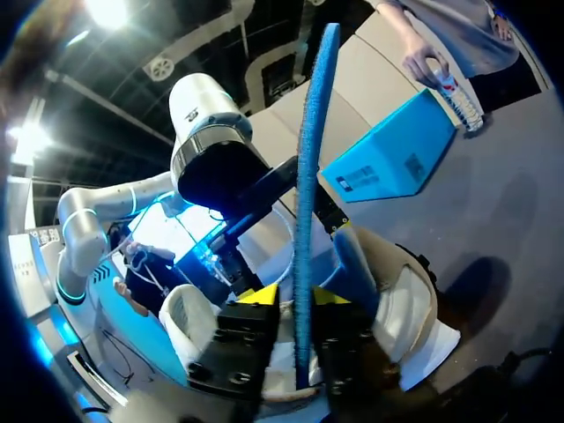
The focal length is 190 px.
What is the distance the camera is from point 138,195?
17.05 inches

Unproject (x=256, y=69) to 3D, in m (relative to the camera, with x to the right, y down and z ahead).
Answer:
(-1.016, -3.890, 3.673)

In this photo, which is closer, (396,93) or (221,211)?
(221,211)

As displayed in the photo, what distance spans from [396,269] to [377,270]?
0.010 meters

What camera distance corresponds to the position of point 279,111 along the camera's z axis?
1929 mm

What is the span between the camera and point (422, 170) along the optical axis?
0.298 m

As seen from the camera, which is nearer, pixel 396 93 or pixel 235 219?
pixel 235 219

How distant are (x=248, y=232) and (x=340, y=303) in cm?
192.8

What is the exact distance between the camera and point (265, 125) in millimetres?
1863

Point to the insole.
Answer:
(305, 177)

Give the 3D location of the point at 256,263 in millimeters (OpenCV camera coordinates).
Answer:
(-418, 515, 1991)

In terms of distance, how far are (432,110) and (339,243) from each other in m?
0.462

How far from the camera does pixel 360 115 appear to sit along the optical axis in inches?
77.03

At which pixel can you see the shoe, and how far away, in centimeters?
(397, 300), 7.5 centimeters

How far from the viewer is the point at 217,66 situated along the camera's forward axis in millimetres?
2942

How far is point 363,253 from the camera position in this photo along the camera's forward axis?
0.097 meters

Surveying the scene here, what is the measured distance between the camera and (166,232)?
1.501m

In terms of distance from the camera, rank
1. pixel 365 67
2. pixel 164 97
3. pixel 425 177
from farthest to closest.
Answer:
pixel 164 97, pixel 365 67, pixel 425 177

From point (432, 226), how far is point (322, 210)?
171mm
